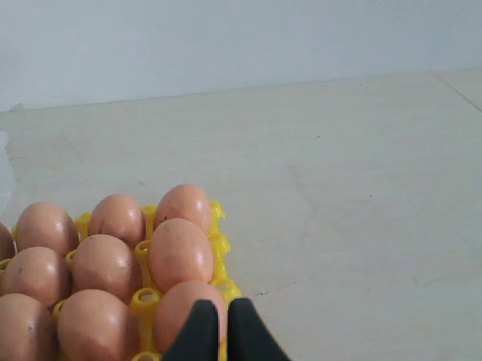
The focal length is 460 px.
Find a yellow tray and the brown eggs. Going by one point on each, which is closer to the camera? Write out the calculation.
Yellow tray: pixel (144, 300), depth ≈ 29.4 cm
Brown eggs: pixel (101, 325), depth ≈ 25.5 cm
Comparison: 25.5 < 29.4
Closer to the camera: brown eggs
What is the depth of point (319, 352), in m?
0.310
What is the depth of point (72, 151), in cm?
55.3
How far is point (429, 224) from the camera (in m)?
0.410
